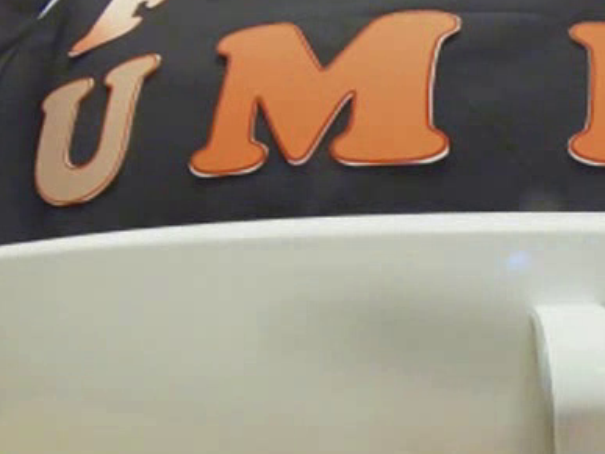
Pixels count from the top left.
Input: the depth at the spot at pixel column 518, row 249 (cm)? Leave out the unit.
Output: 12.4
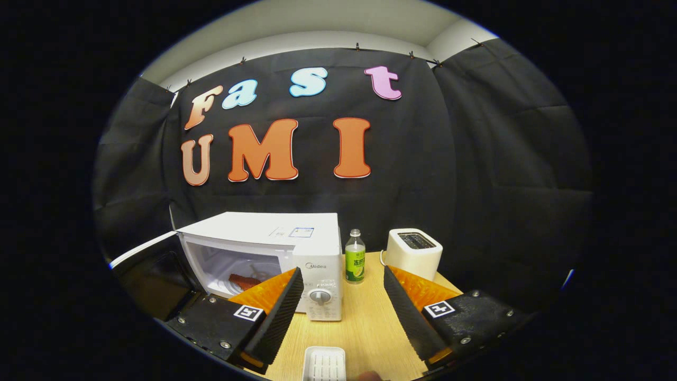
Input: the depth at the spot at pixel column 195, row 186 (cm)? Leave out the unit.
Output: 68.0
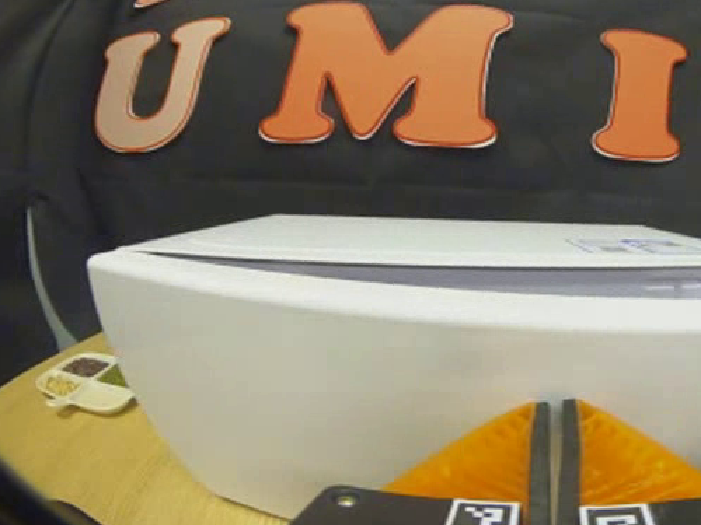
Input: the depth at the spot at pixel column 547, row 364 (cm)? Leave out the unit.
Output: 13.4
